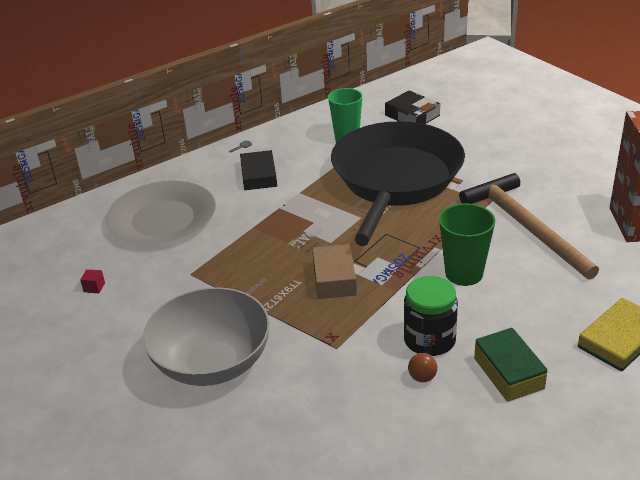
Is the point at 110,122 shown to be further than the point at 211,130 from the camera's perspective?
No

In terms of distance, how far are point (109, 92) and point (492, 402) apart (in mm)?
931

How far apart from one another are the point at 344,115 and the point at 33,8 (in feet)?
11.178

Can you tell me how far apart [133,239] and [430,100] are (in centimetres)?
67.2

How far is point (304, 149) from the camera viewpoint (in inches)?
67.33

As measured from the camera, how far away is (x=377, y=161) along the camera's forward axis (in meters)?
1.650

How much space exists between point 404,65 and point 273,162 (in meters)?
0.589

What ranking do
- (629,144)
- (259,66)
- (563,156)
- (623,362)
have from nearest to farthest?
(623,362) < (629,144) < (563,156) < (259,66)

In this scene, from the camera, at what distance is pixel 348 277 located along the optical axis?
1338mm

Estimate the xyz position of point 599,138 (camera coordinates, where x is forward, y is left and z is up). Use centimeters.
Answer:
(168.3, -53.2, 19.3)

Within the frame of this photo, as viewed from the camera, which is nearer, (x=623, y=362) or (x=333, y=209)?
(x=623, y=362)

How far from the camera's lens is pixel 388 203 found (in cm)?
153.5

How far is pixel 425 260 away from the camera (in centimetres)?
141.4

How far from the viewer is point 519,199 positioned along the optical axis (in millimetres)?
1538

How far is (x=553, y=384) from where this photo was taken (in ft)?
3.906

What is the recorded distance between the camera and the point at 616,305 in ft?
4.171

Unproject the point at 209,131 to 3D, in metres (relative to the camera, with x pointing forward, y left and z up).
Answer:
(1.836, 0.229, 0.225)

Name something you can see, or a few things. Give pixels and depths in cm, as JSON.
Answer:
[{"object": "bowl", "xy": [207, 335], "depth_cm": 129.6}, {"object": "sponge", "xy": [510, 364], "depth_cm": 117.2}]
